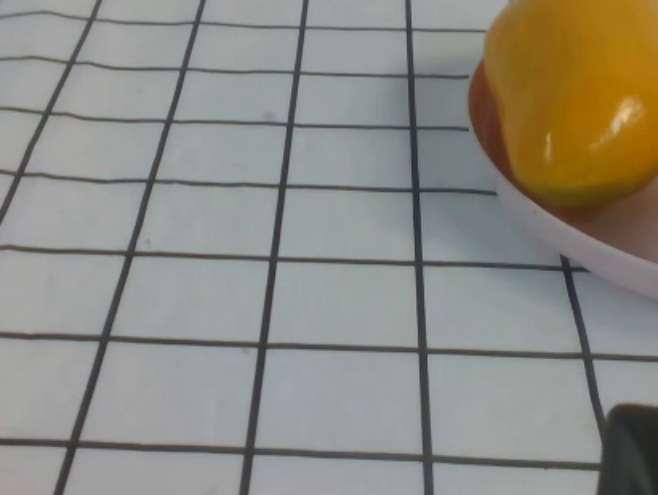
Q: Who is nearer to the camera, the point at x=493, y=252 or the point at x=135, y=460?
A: The point at x=135, y=460
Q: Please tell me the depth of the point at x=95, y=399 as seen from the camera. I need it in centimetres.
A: Approx. 26.8 centimeters
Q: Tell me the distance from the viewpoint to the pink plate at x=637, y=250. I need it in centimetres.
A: Approx. 30.8 centimeters
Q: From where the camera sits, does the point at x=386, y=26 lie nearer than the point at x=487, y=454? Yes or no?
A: No
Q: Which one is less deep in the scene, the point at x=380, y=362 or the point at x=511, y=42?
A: The point at x=380, y=362
